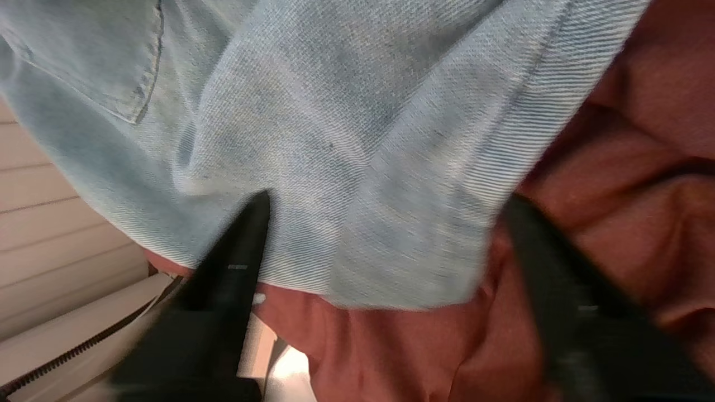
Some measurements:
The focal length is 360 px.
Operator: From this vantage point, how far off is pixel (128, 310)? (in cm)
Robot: 134.2 centimetres
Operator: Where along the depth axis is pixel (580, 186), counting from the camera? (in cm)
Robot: 11.4 centimetres
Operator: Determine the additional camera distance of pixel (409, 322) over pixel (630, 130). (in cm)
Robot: 6.4 centimetres
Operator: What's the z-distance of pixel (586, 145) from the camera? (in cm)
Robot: 11.1 centimetres
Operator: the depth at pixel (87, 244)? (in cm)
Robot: 120.5 centimetres
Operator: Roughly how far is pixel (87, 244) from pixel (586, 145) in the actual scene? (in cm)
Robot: 147.7 centimetres
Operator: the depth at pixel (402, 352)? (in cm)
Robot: 17.4 centimetres
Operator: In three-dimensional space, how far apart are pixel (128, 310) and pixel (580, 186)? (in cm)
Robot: 159.2 centimetres
